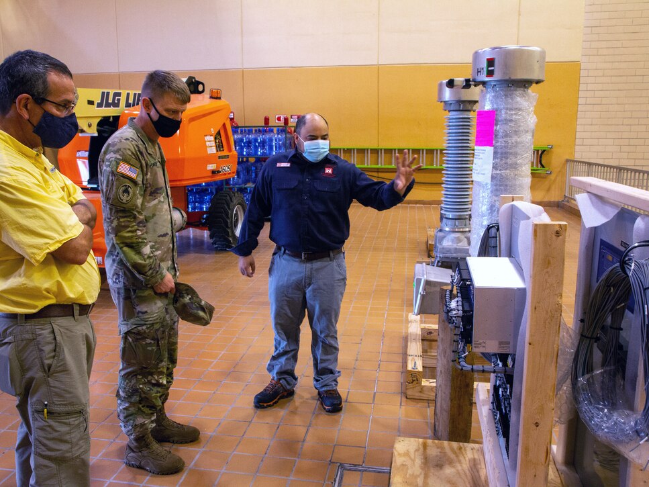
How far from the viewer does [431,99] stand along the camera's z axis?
40.1 feet

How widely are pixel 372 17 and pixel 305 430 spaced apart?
1070cm

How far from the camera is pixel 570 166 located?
11.9 m

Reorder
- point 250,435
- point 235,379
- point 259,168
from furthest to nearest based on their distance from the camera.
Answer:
1. point 259,168
2. point 235,379
3. point 250,435

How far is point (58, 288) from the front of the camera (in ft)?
6.59

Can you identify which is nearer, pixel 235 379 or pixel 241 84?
pixel 235 379

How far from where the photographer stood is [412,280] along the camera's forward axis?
21.4 ft

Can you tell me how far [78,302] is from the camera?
2.10 metres

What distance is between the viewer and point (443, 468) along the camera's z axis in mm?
2428

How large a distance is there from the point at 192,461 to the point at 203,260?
4.70 m

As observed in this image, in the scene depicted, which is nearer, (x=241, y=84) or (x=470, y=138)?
(x=470, y=138)

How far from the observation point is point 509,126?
11.7 feet

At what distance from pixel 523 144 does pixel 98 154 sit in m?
4.81

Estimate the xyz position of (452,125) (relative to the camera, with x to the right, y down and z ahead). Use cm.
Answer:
(124, -114, 551)

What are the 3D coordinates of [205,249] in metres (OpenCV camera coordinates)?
(-1.73, 0.09, 8.24)

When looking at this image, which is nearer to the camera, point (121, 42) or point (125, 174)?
point (125, 174)

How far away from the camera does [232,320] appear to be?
17.1 ft

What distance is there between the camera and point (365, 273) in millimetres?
6865

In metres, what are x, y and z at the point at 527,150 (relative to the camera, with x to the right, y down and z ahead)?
(1.28, -0.59, 3.63)

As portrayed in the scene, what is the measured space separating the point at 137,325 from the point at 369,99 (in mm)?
10468

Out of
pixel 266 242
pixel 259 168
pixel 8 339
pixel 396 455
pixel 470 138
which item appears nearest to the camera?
pixel 8 339

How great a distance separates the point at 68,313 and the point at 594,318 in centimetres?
186

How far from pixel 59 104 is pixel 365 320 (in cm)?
367
